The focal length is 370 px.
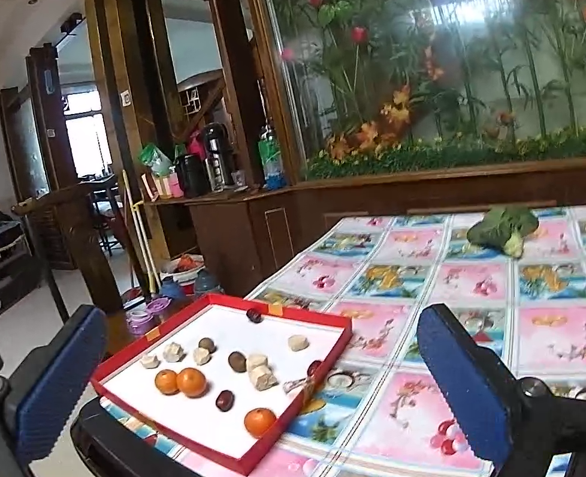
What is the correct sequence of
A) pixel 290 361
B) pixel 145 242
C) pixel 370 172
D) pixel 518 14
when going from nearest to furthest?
pixel 290 361 < pixel 518 14 < pixel 370 172 < pixel 145 242

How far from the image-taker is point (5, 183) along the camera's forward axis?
3.927 metres

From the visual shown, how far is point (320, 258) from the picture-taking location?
0.777 m

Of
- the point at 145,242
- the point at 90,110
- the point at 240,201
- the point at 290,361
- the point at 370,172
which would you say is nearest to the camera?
the point at 290,361

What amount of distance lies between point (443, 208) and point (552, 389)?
1271mm

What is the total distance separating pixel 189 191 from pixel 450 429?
1900 mm

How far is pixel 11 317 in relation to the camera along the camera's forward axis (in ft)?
8.340

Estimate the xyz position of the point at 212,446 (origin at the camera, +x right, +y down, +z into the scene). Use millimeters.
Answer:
(-78, 217, 333)

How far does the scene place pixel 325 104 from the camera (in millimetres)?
1676

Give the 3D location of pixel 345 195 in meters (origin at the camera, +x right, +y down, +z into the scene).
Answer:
(0.245, -0.195, 1.698)

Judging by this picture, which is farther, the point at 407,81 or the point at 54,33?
the point at 54,33

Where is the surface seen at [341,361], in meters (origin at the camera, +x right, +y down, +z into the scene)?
(0.063, 0.158, 0.454)

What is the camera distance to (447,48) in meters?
1.301

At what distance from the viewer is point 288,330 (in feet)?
1.738

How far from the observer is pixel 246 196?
180.3cm

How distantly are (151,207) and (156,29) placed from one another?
127.5cm

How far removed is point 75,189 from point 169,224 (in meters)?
1.198

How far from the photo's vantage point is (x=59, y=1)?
2.327 meters

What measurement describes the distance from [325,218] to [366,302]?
1231 mm

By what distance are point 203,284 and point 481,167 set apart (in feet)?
4.914

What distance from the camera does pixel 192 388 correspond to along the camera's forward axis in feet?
1.304

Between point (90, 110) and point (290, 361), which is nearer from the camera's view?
point (290, 361)

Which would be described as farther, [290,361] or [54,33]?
[54,33]
